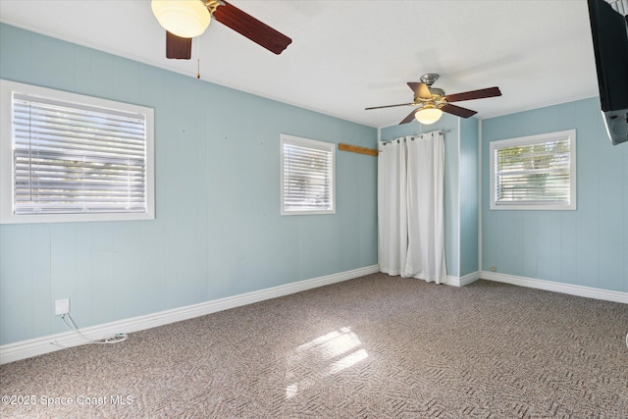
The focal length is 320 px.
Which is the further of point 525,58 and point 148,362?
point 525,58

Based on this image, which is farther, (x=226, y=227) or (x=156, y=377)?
(x=226, y=227)

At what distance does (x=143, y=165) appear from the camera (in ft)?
9.93

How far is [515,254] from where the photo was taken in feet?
15.2

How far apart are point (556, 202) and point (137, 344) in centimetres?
519

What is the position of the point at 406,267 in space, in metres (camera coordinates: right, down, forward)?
(1.47, 0.92, 5.00)

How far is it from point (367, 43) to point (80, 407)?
3.26 meters

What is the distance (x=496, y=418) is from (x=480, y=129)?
4312 millimetres

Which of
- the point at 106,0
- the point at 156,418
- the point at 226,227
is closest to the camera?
the point at 156,418

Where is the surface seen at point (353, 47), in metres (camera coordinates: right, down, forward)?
(0.34, -1.41, 2.74)

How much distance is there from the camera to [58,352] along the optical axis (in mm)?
2533

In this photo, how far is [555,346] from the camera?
2609mm

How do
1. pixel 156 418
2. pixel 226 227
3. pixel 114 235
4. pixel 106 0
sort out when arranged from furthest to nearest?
pixel 226 227 → pixel 114 235 → pixel 106 0 → pixel 156 418

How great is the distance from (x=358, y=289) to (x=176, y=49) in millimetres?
3528

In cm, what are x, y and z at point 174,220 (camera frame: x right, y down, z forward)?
(-142, 11, 321)

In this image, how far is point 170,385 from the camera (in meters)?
2.08

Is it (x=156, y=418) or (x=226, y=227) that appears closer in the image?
(x=156, y=418)

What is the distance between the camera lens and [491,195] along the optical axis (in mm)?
4852

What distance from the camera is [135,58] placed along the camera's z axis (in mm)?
2928

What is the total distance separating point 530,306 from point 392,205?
2298 mm

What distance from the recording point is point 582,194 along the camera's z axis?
13.3ft

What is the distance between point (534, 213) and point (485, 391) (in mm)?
3375

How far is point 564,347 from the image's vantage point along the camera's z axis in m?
2.59
